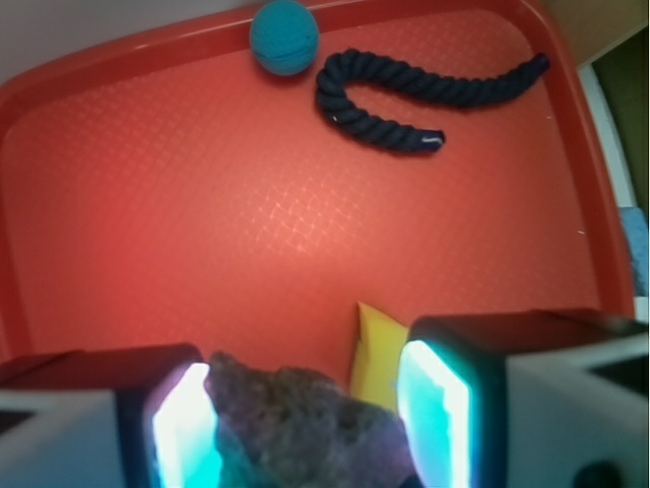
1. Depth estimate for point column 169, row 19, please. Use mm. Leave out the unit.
209
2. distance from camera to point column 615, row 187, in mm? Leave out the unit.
219
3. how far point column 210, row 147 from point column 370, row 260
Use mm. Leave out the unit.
125
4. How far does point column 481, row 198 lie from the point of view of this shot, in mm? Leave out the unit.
213
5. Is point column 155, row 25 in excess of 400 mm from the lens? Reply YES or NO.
NO.
